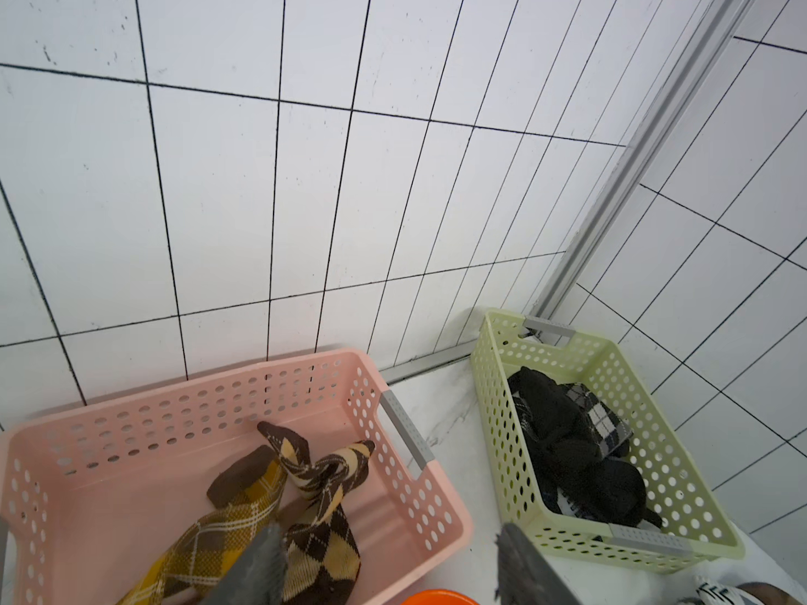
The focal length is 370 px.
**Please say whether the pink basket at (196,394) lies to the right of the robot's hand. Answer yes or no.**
No.

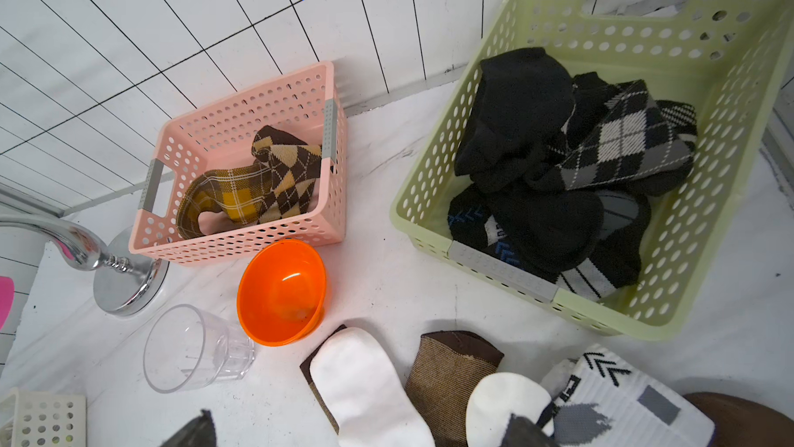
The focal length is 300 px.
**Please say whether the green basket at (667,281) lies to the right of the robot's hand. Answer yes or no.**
Yes.

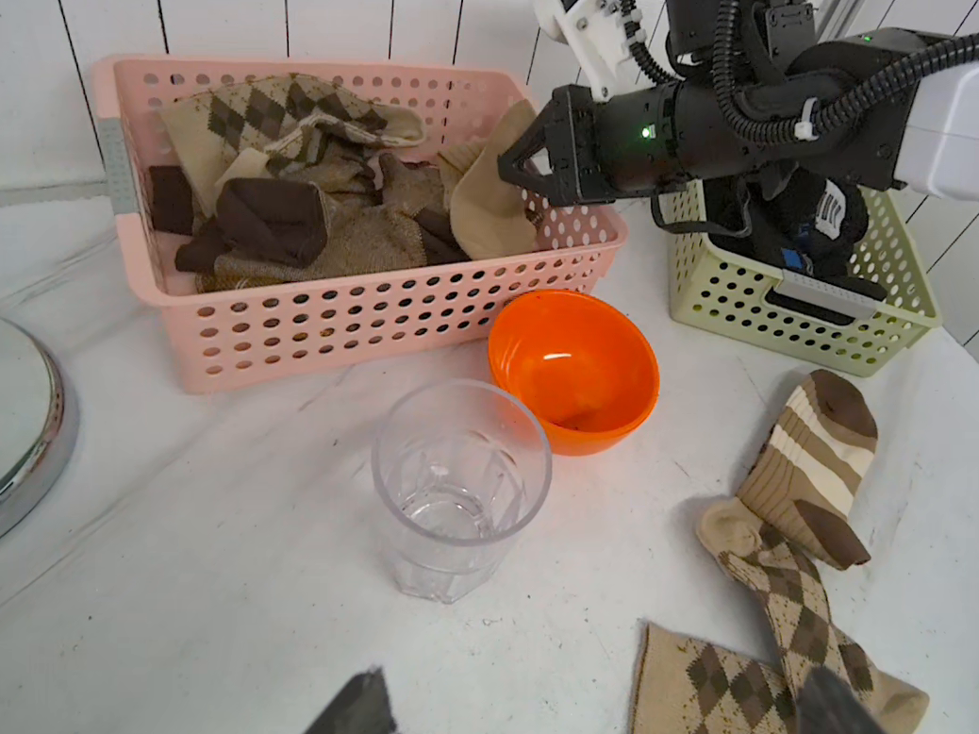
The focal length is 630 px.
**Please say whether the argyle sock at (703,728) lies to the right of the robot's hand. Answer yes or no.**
Yes.

